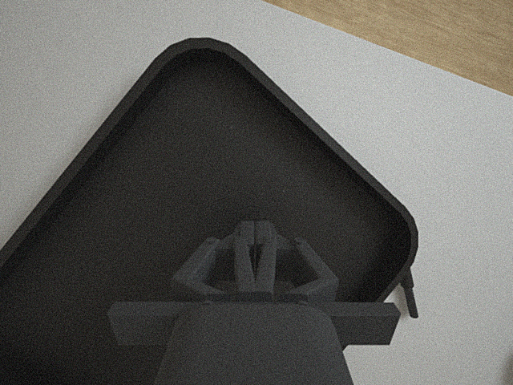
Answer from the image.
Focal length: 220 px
How far left or right, up or down, and forward or back must the fingertips move to reach the tray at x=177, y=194?
A) 5.2cm to the left, then 2.2cm down, then 1.9cm forward B) 5.2cm to the left, then 2.2cm up, then 1.9cm forward C) 5.2cm to the right, then 2.2cm up, then 1.9cm forward D) 5.2cm to the right, then 2.2cm down, then 1.9cm forward
B)
How much up or down, in end-effector terms, separates the jaws' aim from the plug?
A) 6.5cm up B) 6.5cm down
B)
Camera distance of the plug?
A) 35.1cm B) 18.1cm
B)
move needed by the fingertips to reach the surface at x=364, y=172, gripper frame
A) 7.3cm to the right, then 3.6cm down, then 2.3cm forward B) 7.3cm to the left, then 3.6cm up, then 2.3cm forward C) 7.3cm to the right, then 3.6cm up, then 2.3cm forward D) 7.3cm to the left, then 3.6cm down, then 2.3cm forward
C)
